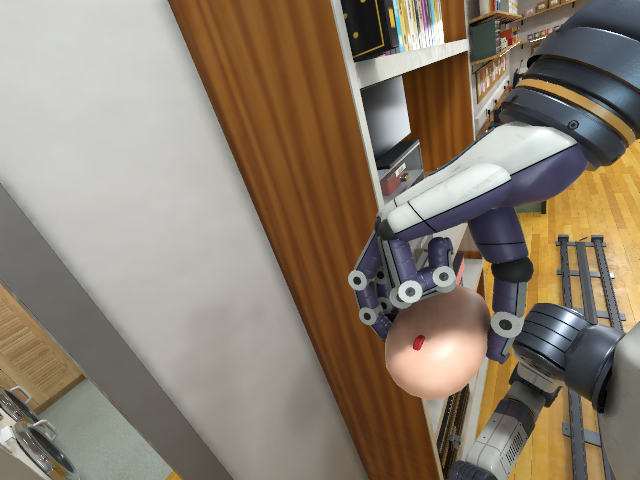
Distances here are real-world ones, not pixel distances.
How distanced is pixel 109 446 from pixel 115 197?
7.892ft

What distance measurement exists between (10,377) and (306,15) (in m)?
3.413

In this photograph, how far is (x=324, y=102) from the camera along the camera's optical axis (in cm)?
46.9

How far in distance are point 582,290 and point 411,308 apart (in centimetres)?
243.7

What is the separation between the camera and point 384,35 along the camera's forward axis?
398 millimetres

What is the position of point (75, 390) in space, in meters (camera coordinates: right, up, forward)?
(-2.206, -1.358, 2.651)

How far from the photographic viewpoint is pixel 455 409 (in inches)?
42.68

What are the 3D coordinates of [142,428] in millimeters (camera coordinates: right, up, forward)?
(-303, -322, 501)

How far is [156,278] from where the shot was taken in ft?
1.723

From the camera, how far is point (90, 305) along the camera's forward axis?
43.9 centimetres

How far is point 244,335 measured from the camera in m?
0.686

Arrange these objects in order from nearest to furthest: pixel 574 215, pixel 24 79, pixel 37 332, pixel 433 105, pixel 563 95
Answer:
pixel 563 95, pixel 24 79, pixel 433 105, pixel 37 332, pixel 574 215

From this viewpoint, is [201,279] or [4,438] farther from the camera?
[4,438]

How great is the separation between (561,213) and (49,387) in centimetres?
492.1

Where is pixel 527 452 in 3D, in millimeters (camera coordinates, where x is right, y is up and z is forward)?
(931, -953, 1318)

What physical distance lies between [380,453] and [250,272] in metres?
0.839

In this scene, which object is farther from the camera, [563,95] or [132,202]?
[132,202]

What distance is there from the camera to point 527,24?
16.989 ft

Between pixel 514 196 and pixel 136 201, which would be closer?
pixel 514 196

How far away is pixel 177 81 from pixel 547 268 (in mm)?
2700

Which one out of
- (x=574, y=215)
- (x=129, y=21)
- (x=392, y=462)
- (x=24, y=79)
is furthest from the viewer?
(x=574, y=215)

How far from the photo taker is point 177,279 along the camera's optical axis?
556mm

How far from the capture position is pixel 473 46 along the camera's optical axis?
8.474ft
